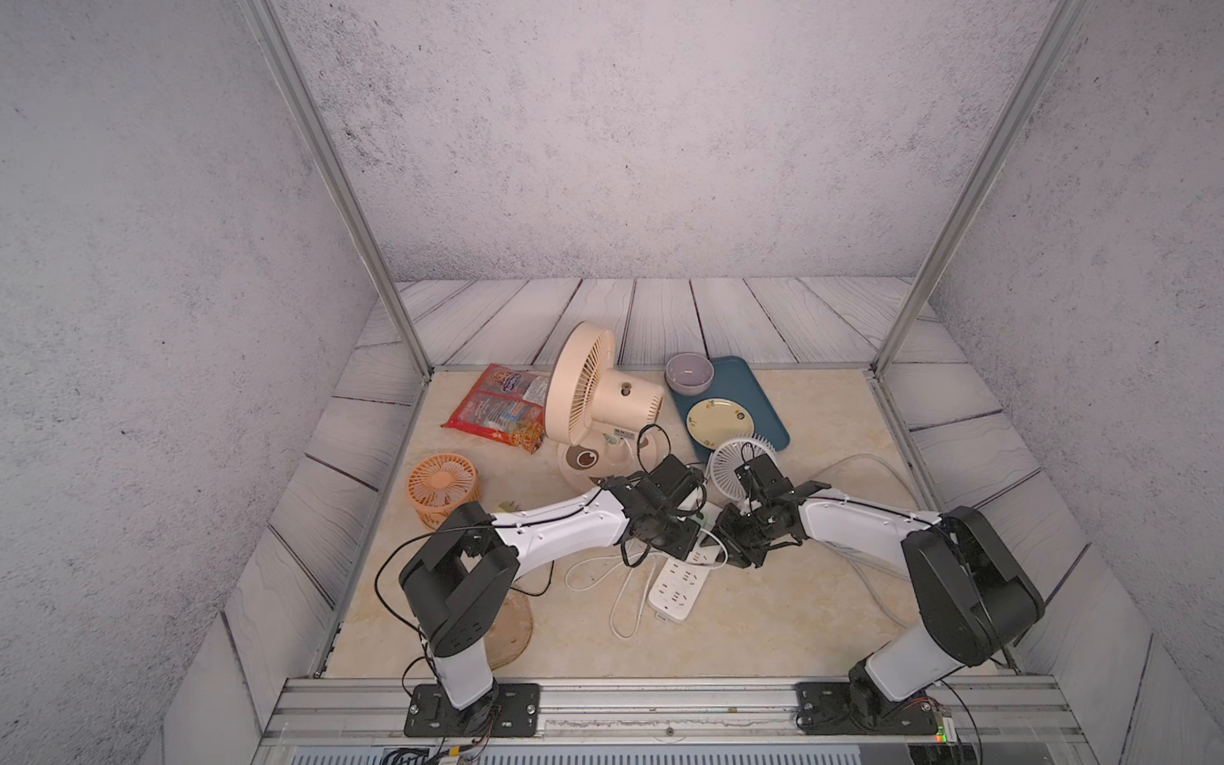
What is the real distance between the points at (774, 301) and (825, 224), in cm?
20.3
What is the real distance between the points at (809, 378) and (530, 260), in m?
0.737
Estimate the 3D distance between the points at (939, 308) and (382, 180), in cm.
117.2
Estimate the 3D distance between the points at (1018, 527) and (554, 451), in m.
0.876
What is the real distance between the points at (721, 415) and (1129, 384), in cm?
65.9
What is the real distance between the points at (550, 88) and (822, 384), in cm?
88.0
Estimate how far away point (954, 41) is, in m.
0.757
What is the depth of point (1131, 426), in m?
0.650
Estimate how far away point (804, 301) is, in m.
1.129
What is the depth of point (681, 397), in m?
1.144
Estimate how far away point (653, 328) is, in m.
1.188
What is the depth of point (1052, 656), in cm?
77.8
